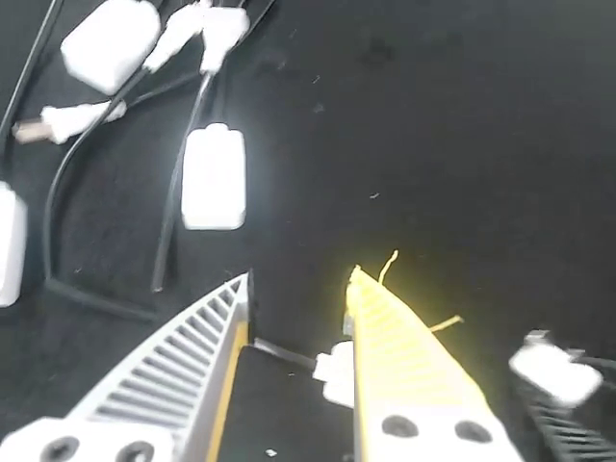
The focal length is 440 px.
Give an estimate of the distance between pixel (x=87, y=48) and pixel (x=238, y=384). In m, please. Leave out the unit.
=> 0.188
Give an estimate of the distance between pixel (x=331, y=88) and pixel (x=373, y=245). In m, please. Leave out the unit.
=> 0.112
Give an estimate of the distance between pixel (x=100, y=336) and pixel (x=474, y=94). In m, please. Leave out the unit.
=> 0.281
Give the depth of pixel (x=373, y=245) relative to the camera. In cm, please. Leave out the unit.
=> 25.7
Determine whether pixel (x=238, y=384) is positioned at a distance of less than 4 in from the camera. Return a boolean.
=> false
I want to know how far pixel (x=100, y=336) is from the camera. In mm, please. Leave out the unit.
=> 207
